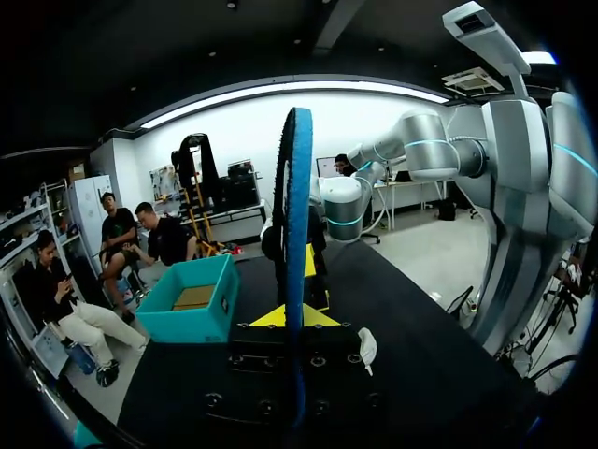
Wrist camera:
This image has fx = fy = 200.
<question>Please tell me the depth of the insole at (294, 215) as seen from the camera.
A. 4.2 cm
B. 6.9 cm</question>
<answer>B</answer>
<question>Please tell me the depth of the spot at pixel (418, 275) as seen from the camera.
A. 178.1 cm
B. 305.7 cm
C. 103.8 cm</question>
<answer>A</answer>
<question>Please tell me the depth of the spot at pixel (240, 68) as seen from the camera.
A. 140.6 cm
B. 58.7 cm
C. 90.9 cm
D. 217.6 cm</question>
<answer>D</answer>
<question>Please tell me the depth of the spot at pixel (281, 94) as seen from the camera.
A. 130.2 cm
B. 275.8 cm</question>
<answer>B</answer>
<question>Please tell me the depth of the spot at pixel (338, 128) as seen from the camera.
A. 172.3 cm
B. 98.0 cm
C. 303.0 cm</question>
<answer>C</answer>
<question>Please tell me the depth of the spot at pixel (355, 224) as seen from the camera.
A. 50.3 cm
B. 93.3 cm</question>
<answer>A</answer>
